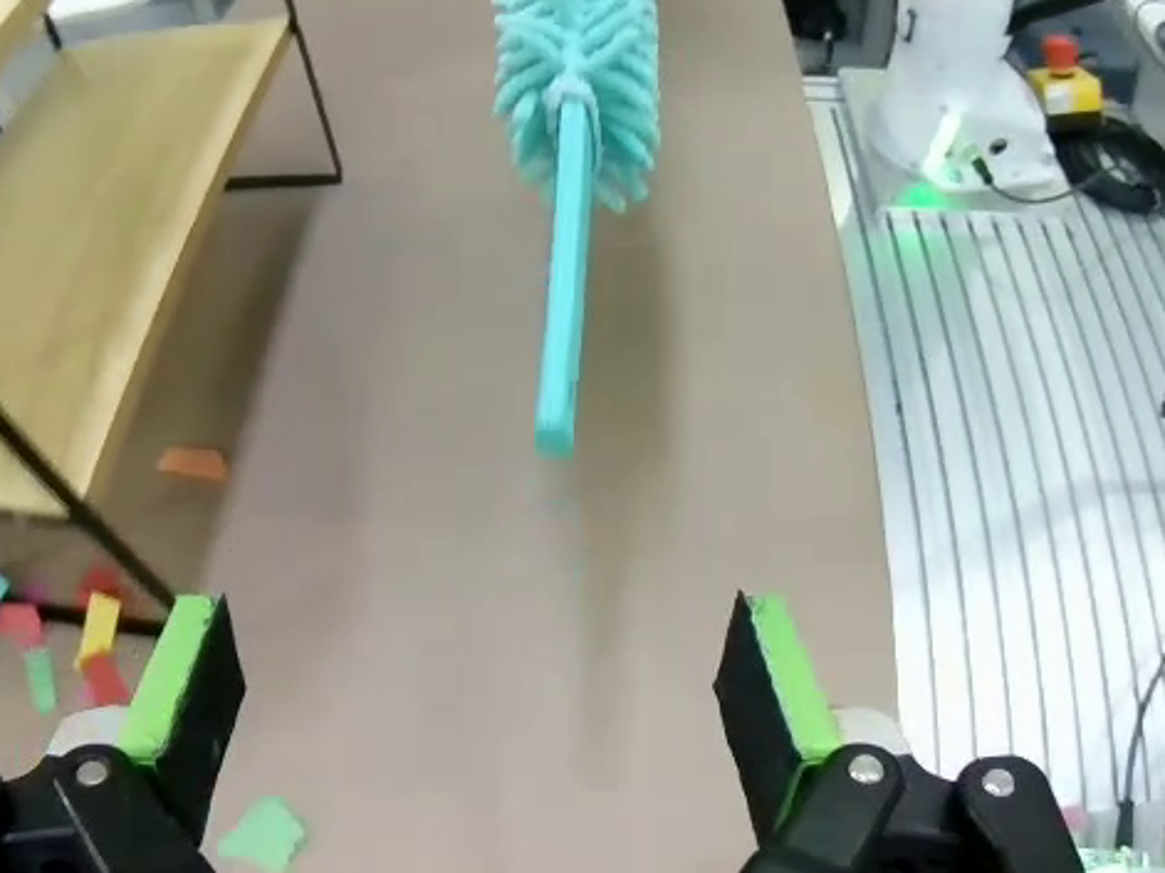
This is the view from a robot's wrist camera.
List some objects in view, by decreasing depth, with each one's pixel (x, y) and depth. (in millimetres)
1. orange paper piece: [209, 466], 576 mm
2. red paper piece: [105, 579], 533 mm
3. yellow paper piece: [102, 612], 504 mm
4. green paper piece: [38, 664], 500 mm
5. red paper piece: [105, 683], 489 mm

